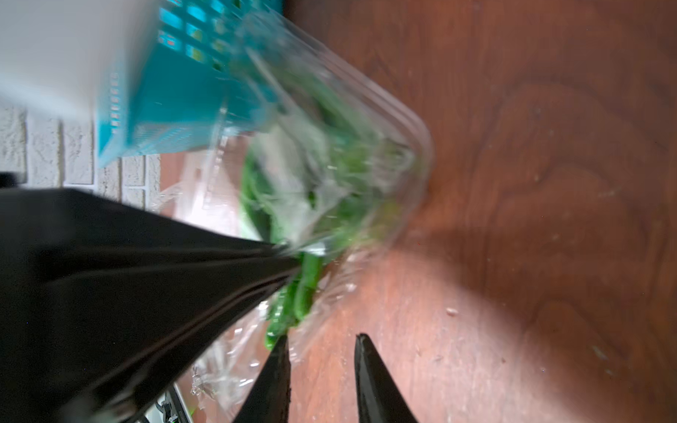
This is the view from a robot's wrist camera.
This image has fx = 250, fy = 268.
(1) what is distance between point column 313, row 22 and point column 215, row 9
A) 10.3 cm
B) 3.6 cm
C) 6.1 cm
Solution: C) 6.1 cm
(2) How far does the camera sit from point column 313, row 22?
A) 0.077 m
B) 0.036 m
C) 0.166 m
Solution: C) 0.166 m
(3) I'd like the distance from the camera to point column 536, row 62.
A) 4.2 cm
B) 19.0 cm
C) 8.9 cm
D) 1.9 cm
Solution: C) 8.9 cm
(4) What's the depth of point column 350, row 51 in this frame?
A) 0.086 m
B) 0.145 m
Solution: B) 0.145 m
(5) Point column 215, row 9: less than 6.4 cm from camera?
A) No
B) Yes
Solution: A) No
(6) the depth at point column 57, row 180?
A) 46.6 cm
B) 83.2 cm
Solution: A) 46.6 cm
